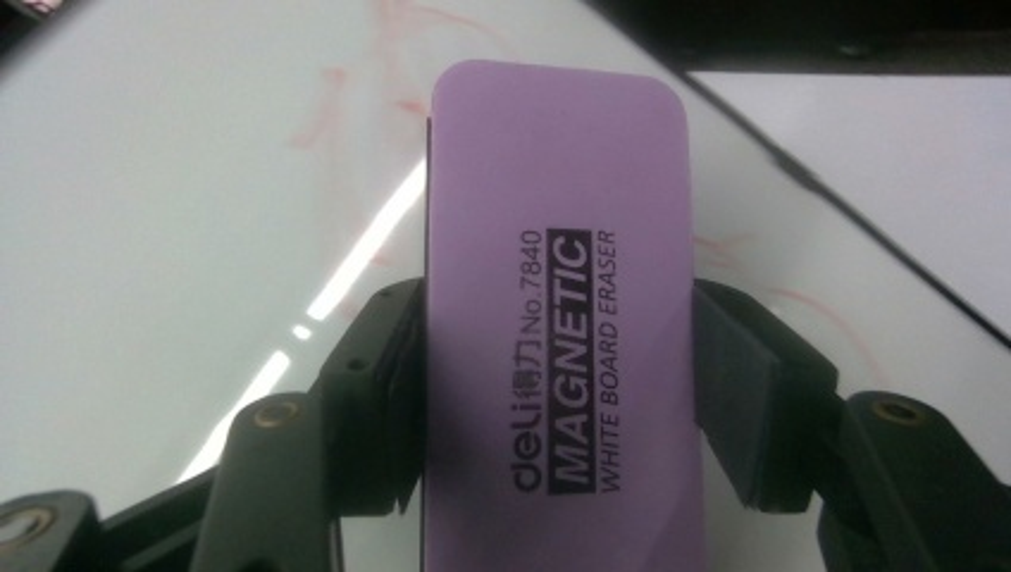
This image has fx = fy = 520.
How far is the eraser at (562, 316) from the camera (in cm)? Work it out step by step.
True size: about 4.6 cm
Edge pixels: (428, 316), (690, 316)
Apparent size = 690 - 428 = 262 px
Distance from the camera = focal length * true size / apparent size = 520 * 4.6 / 262 = 9.1 cm
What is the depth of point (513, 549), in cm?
8.4
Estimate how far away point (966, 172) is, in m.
0.243
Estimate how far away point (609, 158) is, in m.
0.094
